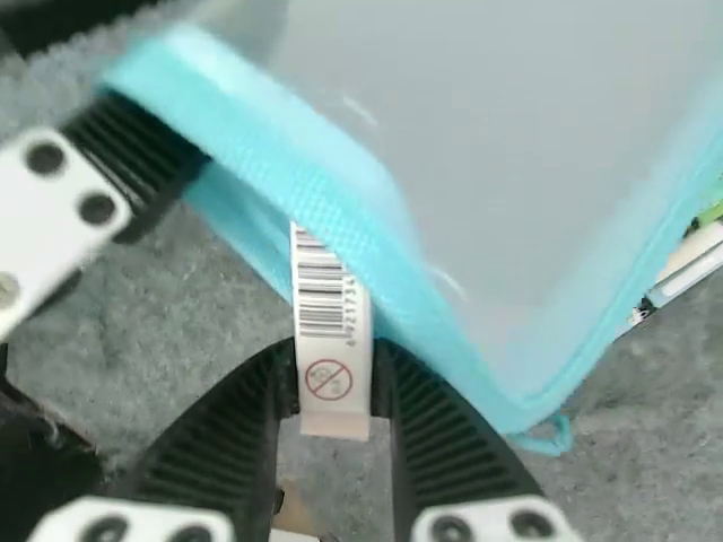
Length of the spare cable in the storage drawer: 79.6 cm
<question>Does the camera see the surface at [75, 132] at a greater distance than the surface at [166, 404]? Reply YES or NO.</question>
<answer>NO.</answer>
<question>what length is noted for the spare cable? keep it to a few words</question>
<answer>79.6 cm</answer>
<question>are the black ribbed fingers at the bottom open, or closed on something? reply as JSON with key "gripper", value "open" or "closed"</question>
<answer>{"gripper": "closed"}</answer>
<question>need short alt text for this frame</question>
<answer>Gripper holding barcoded white item at blue-trimmed pouch</answer>
<question>So how far away from us is the surface at [586, 77] in this picture?</question>
<answer>Around 21 centimetres.</answer>
<question>Determine whether the spot at [322, 298] is located at a distance greater than 5 centimetres from the camera. Reply YES or NO.</question>
<answer>YES.</answer>
<question>So which is further, the surface at [555, 27] or the surface at [364, 300]?</question>
<answer>The surface at [555, 27].</answer>
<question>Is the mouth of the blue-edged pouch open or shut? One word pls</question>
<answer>Open</answer>
